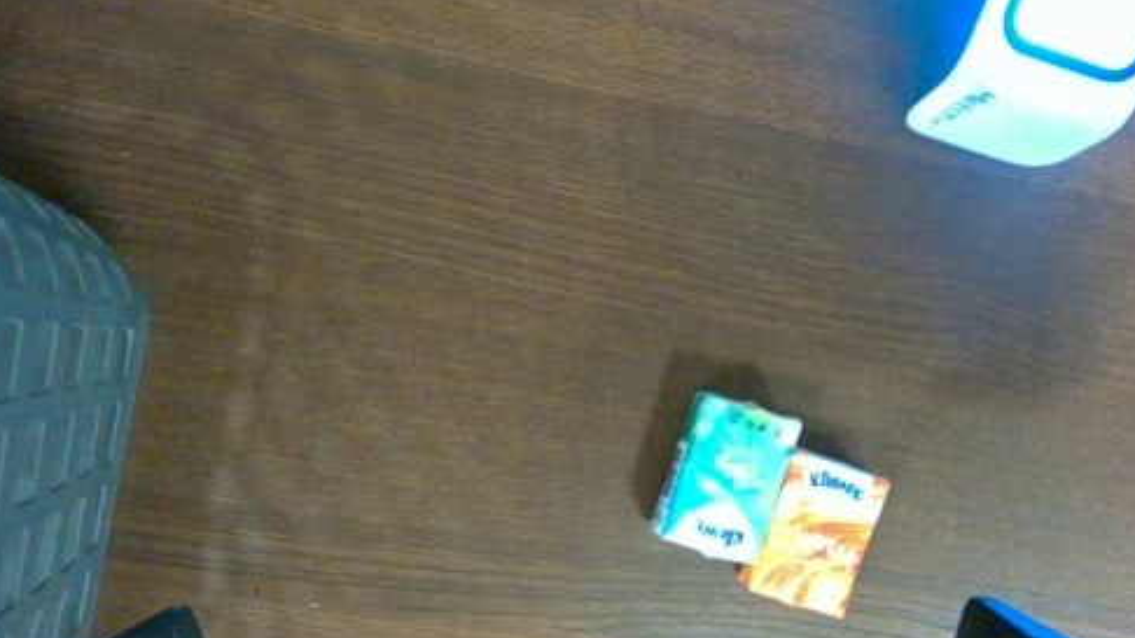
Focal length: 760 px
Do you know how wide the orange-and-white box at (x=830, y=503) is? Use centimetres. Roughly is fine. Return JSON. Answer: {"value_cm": 5}
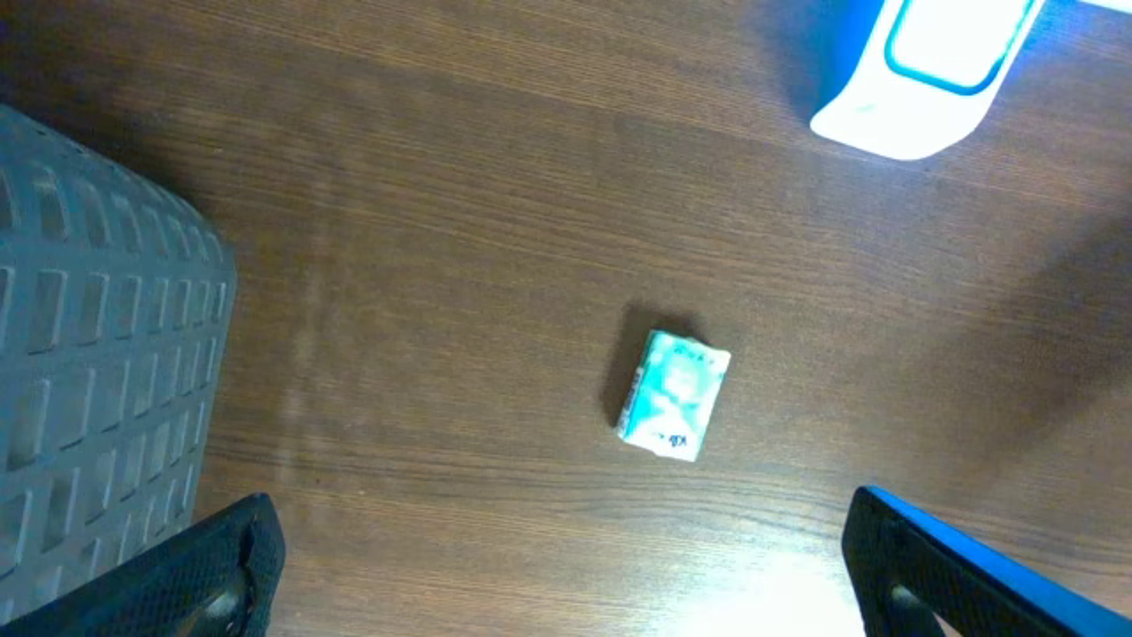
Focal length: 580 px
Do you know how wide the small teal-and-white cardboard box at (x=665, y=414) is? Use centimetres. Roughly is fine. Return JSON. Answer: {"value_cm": 5}
